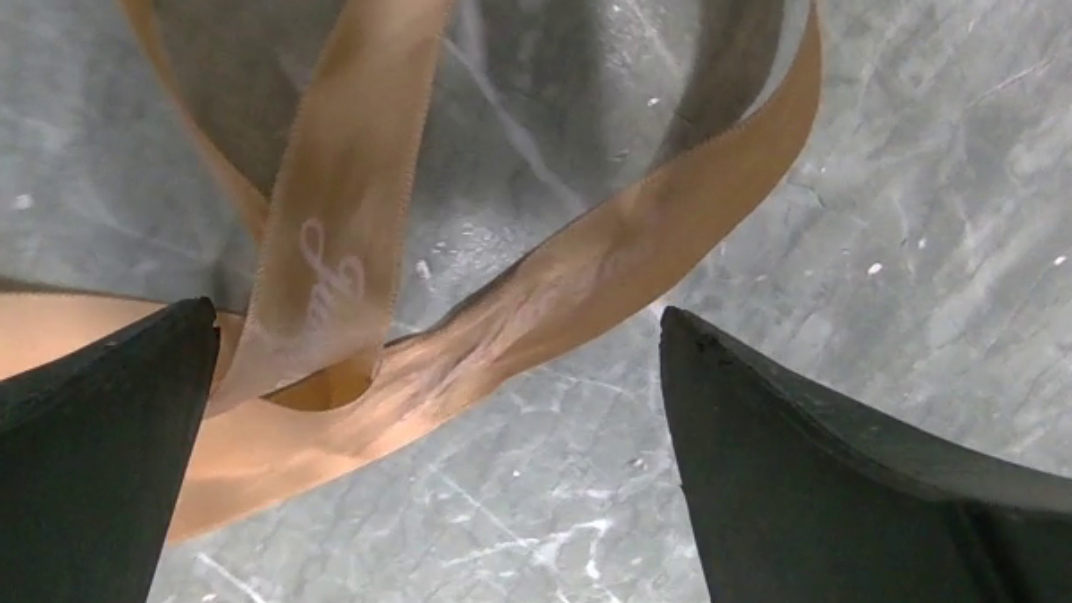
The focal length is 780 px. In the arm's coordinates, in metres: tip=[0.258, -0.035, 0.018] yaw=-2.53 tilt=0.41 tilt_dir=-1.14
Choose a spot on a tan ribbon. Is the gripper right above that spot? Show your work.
Tan ribbon: at (328, 396)
Going straight down, the gripper lands at: (433, 289)
Offset right in the image ≈ -0.023 m
Offset up in the image ≈ -0.024 m
Image right, in the arm's axes = (cos(yaw), sin(yaw)) = (cos(-2.53), sin(-2.53)) = (-0.819, -0.574)
Image up, in the arm's axes = (-sin(yaw), cos(yaw)) = (0.574, -0.819)
Move = offset right × image right + offset up × image up = -0.023 × (-0.819, -0.574) + (-0.024) × (0.574, -0.819) = (0.005, 0.033) m
Target = tip + move = (0.258, -0.035) + (0.005, 0.033) = (0.263, -0.002) m
Distance to move = √(0.005² + 0.033²) = 0.033 m
Lined up (within 0.02 m)? 0.033 ≥ 0.02, so no
